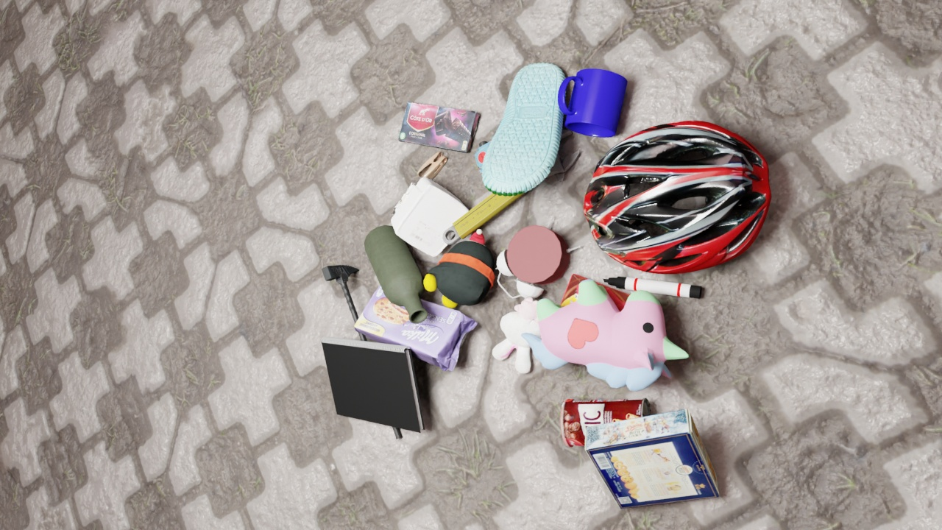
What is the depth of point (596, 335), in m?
0.916
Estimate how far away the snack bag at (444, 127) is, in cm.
121.2
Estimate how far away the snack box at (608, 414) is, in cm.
99.4
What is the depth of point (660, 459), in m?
0.912
